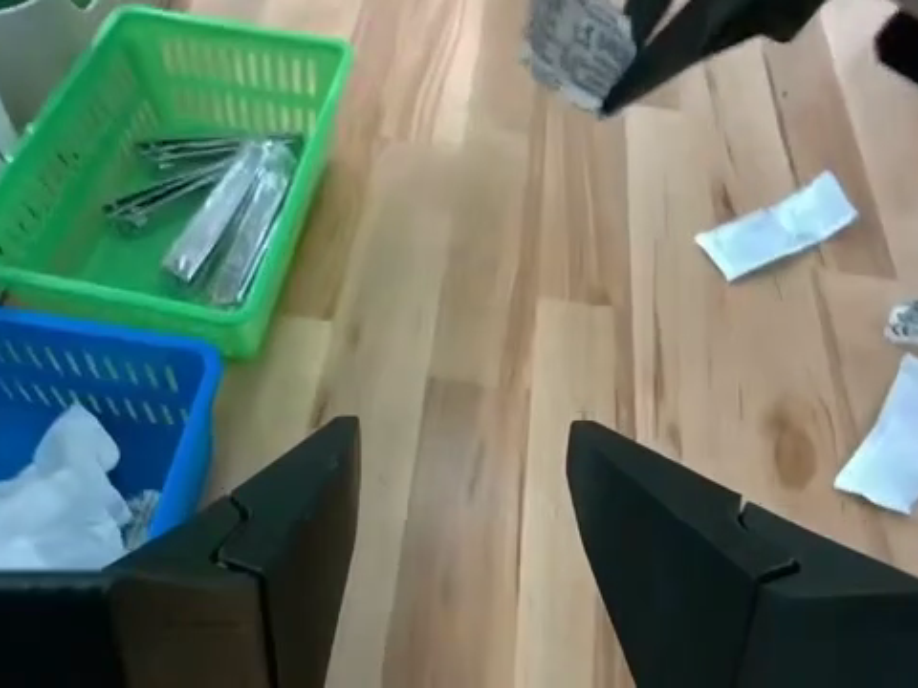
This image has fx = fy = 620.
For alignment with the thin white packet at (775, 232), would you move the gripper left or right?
right
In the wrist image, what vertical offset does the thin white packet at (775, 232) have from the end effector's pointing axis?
up by 0.006 m
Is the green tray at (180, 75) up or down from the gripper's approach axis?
up
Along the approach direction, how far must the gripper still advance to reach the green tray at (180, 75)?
0.230 m
